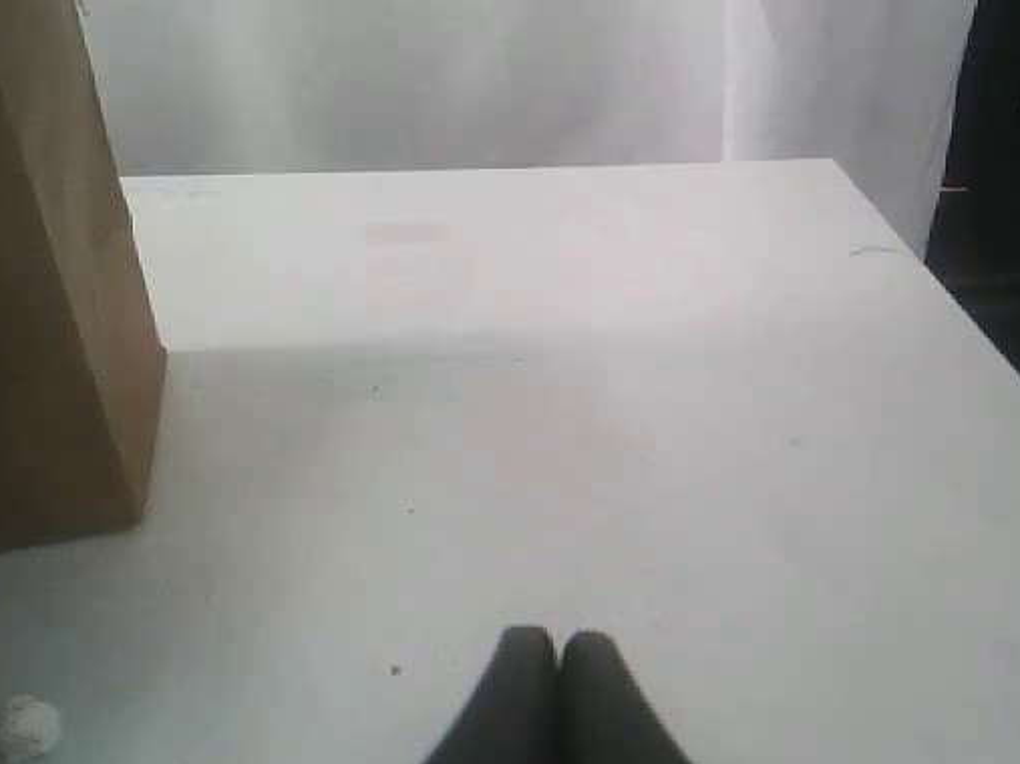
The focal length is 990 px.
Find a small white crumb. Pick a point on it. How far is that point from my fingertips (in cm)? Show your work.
Where the fingertips would meet: pixel (551, 704), depth ~ 12.0 cm
Small white crumb: pixel (27, 730), depth ~ 30.9 cm
Ahead = object depth - fingertip depth = 30.9 - 12.0 = 18.9 cm
Right of the fingertips ~ -16.3 cm
Down from the fingertips ~ 5.8 cm
Total distance = sqrt(ahead**2 + right**2 + down**2) = sqrt(18.9**2 + (-16.3)**2 + 5.8**2) = 25.6 cm
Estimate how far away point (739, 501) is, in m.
0.410
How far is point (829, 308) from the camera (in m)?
0.545
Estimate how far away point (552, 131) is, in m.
0.789
